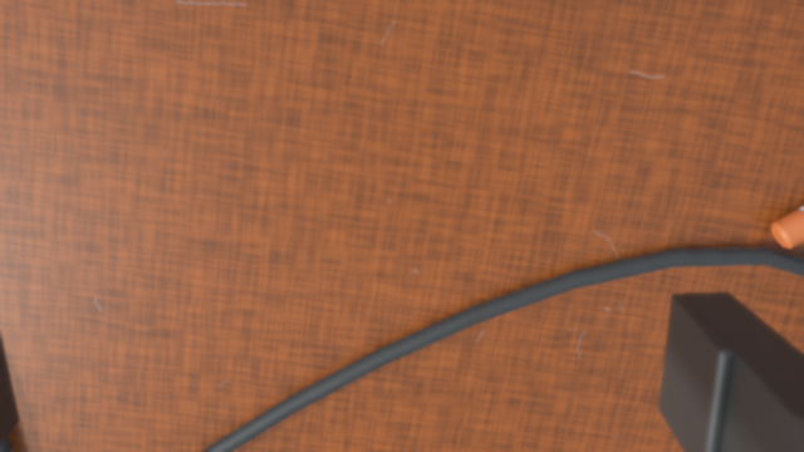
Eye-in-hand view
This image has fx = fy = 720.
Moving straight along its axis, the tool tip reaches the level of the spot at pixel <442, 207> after 3.8 in.
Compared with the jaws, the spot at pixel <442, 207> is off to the right.
